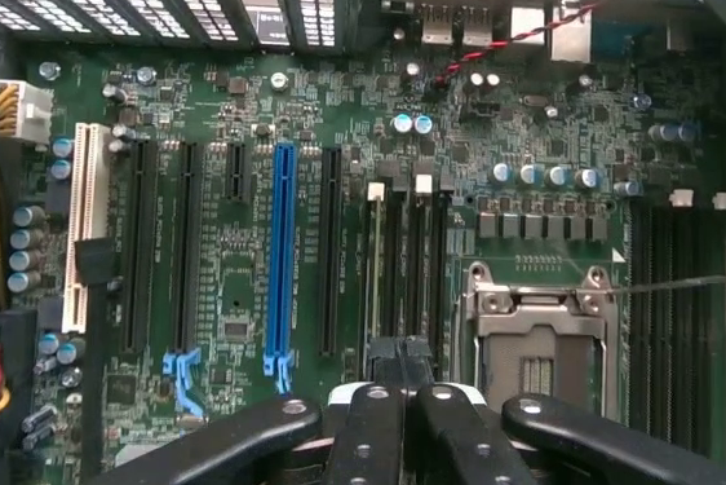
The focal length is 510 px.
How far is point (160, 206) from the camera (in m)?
0.22
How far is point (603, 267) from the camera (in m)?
0.24
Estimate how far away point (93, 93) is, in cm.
22.4
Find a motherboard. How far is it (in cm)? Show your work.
Position in the image: (293, 208)
Edge pixels: (29, 267), (711, 240)
Span in pixels = √((711 − 29)² + (267 − 240)²) = 683 px
Actual span ≈ 30.8 cm
Depth = focal length × actual span / span in pixels = 510 × 30.8 / 683 = 23.0 cm
